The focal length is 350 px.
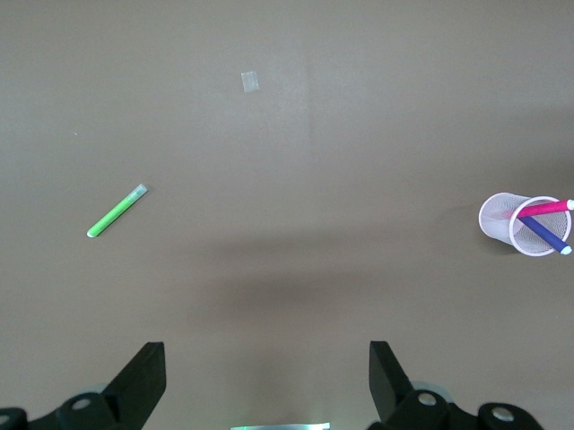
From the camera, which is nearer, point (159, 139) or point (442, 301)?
point (159, 139)

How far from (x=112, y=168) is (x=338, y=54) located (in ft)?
1.391

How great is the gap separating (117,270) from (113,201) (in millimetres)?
127

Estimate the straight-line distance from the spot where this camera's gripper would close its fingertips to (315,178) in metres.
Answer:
0.449

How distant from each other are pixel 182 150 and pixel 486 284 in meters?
0.583

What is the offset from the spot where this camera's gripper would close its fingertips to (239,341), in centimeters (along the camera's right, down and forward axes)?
(-8.4, 16.7, 48.1)

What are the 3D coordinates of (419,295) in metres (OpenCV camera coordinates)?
(0.233, 0.137, 0.623)

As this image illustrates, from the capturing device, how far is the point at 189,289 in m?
0.629

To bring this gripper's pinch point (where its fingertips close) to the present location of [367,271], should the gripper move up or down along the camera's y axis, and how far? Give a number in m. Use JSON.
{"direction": "down", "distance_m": 0.032}

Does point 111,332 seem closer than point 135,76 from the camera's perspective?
No

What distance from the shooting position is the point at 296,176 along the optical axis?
59.0 centimetres

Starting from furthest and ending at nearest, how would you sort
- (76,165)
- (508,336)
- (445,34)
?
(508,336), (76,165), (445,34)

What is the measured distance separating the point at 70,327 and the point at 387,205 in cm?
62.3

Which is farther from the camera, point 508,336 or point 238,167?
point 508,336

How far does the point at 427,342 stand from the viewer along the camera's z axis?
0.639 metres

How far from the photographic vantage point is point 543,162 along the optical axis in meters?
0.577

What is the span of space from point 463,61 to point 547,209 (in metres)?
0.263

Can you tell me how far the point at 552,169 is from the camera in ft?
1.900

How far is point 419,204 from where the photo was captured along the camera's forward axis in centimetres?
59.5

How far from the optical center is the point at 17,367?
0.662m

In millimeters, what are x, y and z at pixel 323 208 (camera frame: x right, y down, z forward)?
(57, -18, 599)

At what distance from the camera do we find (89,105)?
0.575 metres

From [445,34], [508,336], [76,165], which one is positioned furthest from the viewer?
[508,336]

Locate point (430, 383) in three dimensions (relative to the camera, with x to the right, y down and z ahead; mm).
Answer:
(267, 313, 653)

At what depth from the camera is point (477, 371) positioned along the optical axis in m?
0.647

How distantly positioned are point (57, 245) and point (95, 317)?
149mm

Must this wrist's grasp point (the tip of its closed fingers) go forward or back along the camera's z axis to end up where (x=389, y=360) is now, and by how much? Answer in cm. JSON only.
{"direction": "back", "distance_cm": 3.4}
